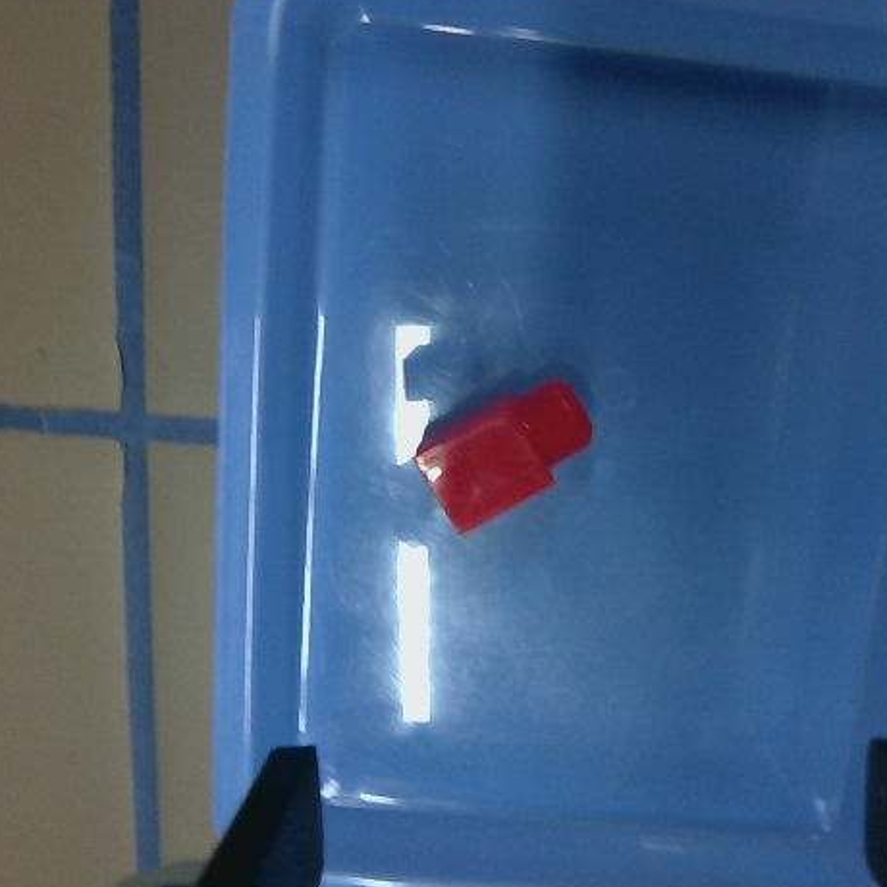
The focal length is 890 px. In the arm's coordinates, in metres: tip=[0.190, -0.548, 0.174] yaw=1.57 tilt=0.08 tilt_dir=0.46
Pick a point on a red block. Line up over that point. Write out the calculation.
Red block: pixel (484, 461)
Spot straight below the gripper: (538, 513)
Gap right in the picture ≈ -0.018 m
Gap up in the picture ≈ 0.026 m
Picture right, in the arm's axes = (cos(yaw), sin(yaw)) = (cos(1.57), sin(1.57)) = (0.001, 1.000)
Picture up, in the arm's axes = (-sin(yaw), cos(yaw)) = (-1.000, 0.001)
Move = gap right × picture right + gap up × picture up = -0.018 × (0.001, 1.000) + 0.026 × (-1.000, 0.001) = (-0.026, -0.018) m
Goal = tip + move = (0.190, -0.548) + (-0.026, -0.018) = (0.164, -0.566) m
Length of the move = √((-0.026)² + (-0.018)²) = 0.032 m
Already lined up (within 0.02 m)? 0.032 ≥ 0.02, so no
